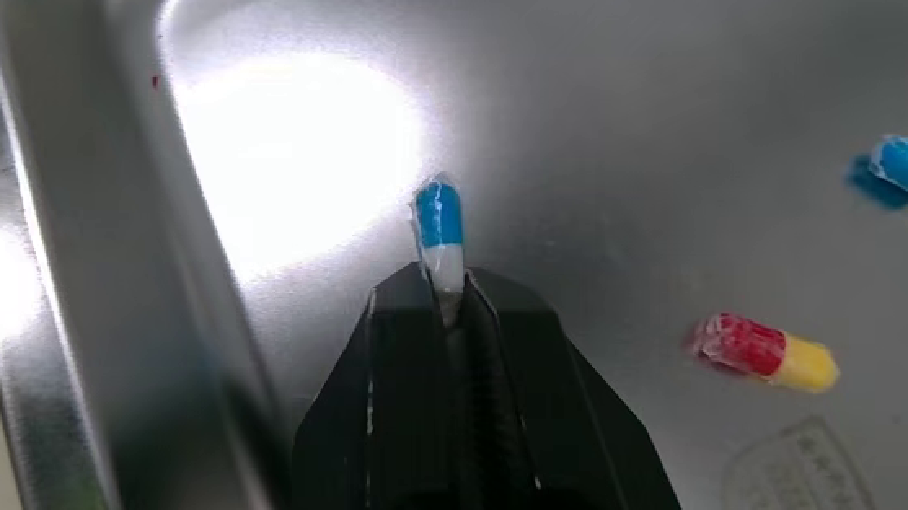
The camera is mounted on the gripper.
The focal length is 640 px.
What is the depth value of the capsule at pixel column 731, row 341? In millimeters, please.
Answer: About 105 millimeters.
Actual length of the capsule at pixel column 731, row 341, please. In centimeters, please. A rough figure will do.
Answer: About 2 centimeters.
